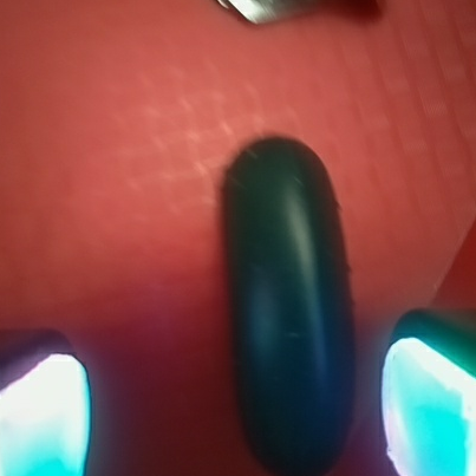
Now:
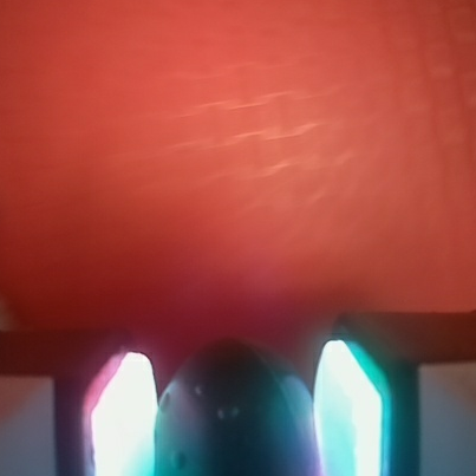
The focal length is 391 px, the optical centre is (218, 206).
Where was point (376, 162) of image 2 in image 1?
[26, 55]
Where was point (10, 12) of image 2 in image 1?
out of view
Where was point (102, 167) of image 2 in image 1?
out of view
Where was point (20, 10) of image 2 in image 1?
out of view
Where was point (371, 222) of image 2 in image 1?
[24, 117]
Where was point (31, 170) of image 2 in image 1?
out of view
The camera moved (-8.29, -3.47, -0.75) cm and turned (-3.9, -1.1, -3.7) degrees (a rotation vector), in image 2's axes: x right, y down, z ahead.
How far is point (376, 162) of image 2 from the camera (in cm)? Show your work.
In image 1: (26, 55)
Lens distortion: too large to triangulate
Depth by eye ≈ 9.8 cm
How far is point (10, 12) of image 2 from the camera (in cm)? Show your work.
In image 1: out of view, so can't triangulate
Depth by eye ≈ 9.6 cm
